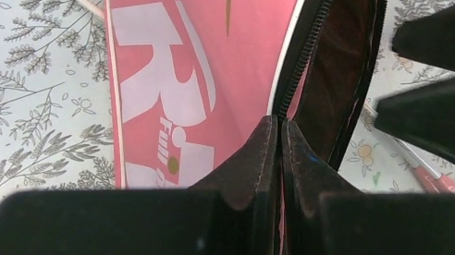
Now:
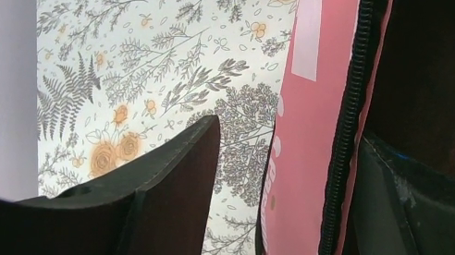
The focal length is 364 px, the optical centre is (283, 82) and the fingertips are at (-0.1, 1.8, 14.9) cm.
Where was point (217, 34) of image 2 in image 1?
[76, 93]
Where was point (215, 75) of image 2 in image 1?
[75, 142]
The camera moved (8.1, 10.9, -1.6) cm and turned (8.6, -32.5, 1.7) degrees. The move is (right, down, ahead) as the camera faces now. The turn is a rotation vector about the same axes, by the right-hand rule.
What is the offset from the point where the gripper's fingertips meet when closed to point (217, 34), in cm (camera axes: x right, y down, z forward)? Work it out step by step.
Same point in image 1: (76, 93)
Lens distortion: small
With the camera's turn undone = (76, 93) rotated by (-8.6, 32.5, -1.7) degrees = (301, 147)
Disparity in y = 147 - 34 = 113 px
Pixels from centre = 147 - 82 = 65 px
Depth = (focal length * move down - pixels from centre * move ahead) / disparity = (364 * 10.9 - 65 * (-1.6)) / 113 = (3967.6 - (-104)) / 113 = 4071.6 / 113 = 36.0 cm
Right of the camera = (x - centre x) * depth / focal length = (217 - 283) * 36.0 / 364 = -6.5 cm
Down from the camera = (y - centre y) * depth / focal length = (34 - 82) * 36.0 / 364 = -4.7 cm
From the fingertips = (right, down, depth) - fingertips = (-6.5, -4.7, 36.0) - (-0.1, 1.8, 14.9) = (-6.4, -6.5, 21.1) cm
Between the fingers? no
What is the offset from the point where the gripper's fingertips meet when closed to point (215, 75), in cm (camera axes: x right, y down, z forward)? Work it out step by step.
Same point in image 1: (75, 142)
Lens distortion: small
With the camera's turn undone = (75, 142) rotated by (-8.6, 32.5, -1.7) degrees = (300, 192)
Disparity in y = 192 - 75 = 117 px
Pixels from centre = 192 - 82 = 110 px
Depth = (focal length * move down - pixels from centre * move ahead) / disparity = (364 * 10.9 - 110 * (-1.6)) / 117 = (3967.6 - (-176)) / 117 = 4143.6 / 117 = 35.4 cm
Right of the camera = (x - centre x) * depth / focal length = (215 - 283) * 35.4 / 364 = -6.6 cm
Down from the camera = (y - centre y) * depth / focal length = (75 - 82) * 35.4 / 364 = -0.7 cm
From the fingertips = (right, down, depth) - fingertips = (-6.6, -0.7, 35.4) - (-0.1, 1.8, 14.9) = (-6.5, -2.5, 20.5) cm
Between the fingers? no
